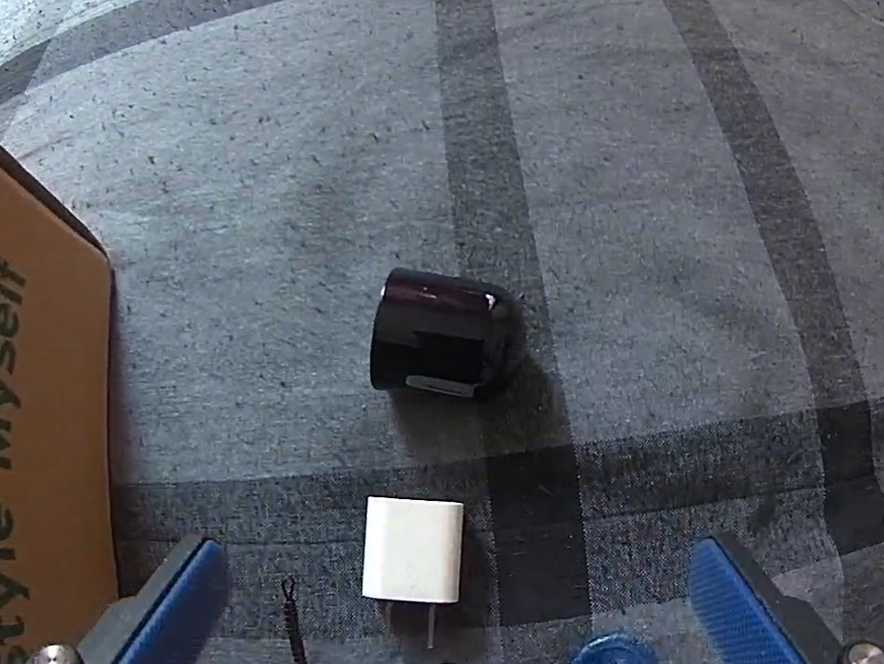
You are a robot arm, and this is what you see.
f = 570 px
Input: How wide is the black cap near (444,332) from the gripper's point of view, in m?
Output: Somewhere near 0.043 m.
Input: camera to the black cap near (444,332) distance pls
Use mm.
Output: Roughly 156 mm.
